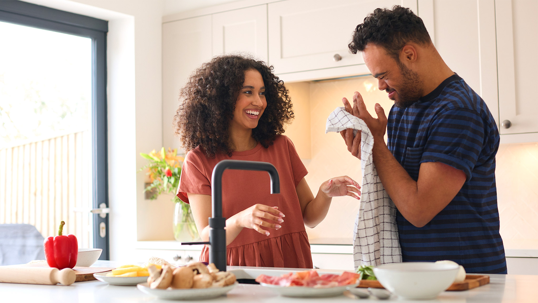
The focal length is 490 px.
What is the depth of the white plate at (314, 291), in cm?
89.6
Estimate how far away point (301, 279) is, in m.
0.92
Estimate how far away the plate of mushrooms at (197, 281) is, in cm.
91.0
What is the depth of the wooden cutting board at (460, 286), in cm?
97.8
